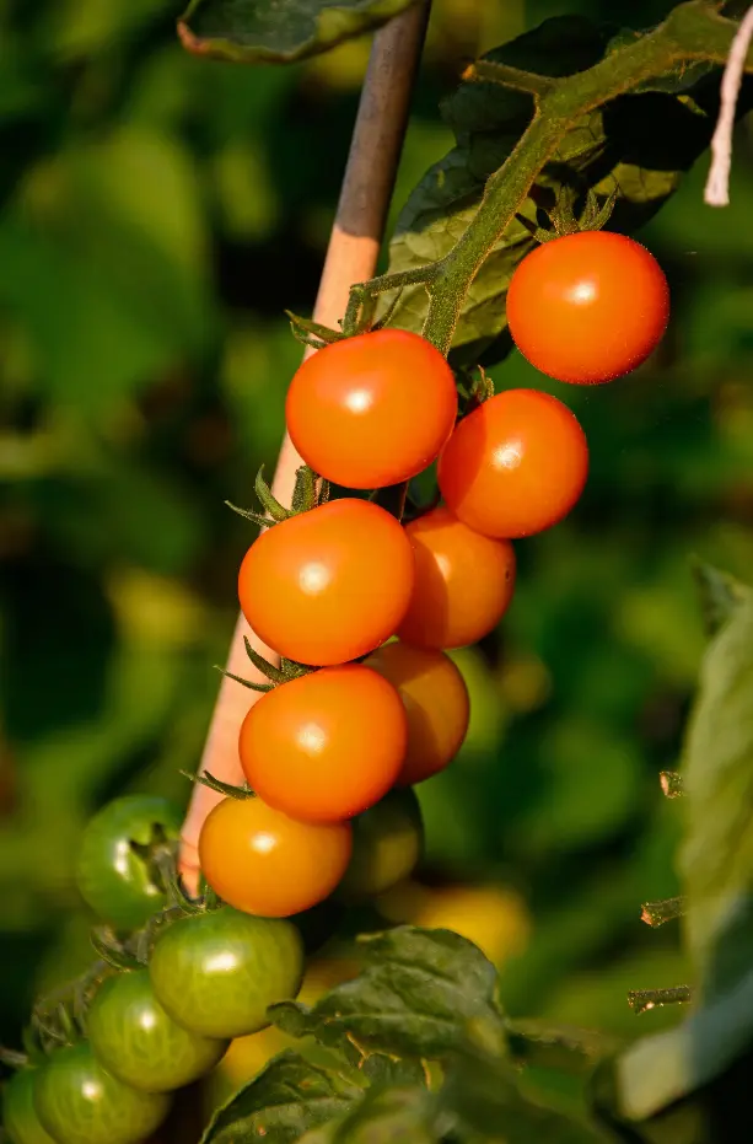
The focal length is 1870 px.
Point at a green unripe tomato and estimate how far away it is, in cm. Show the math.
Position in the image: (226, 971)
Endpoints: (152, 984), (302, 955)
Apparent size = √((302 − 152)² + (984 − 955)²) = 153 px
Physical size ≈ 2.6 cm
Distance from the camera = focal length × physical size ÷ apparent size = 1870 × 2.6 ÷ 153 = 31.8 cm
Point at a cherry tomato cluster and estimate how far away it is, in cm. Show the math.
Position in the image: (405, 572)
Endpoints: (238, 906), (568, 237)
Apparent size = √((568 − 238)² + (906 − 237)²) = 746 px
Physical size ≈ 12.1 cm
Distance from the camera = focal length × physical size ÷ apparent size = 1870 × 12.1 ÷ 746 = 30.3 cm
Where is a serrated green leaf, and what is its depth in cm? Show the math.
Position in the image: (407, 999)
Endpoints: (274, 1021), (495, 982)
Apparent size = √((495 − 274)² + (1021 − 982)²) = 224 px
Physical size ≈ 3.6 cm
Distance from the camera = focal length × physical size ÷ apparent size = 1870 × 3.6 ÷ 224 = 30.1 cm
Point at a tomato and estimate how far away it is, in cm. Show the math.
Position in the image: (328, 583)
Endpoints: (252, 627), (405, 537)
Apparent size = √((405 − 252)² + (627 − 537)²) = 178 px
Physical size ≈ 2.8 cm
Distance from the camera = focal length × physical size ÷ apparent size = 1870 × 2.8 ÷ 178 = 29.4 cm
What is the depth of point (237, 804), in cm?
31.8
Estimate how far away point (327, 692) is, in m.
0.297
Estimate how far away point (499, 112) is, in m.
0.330
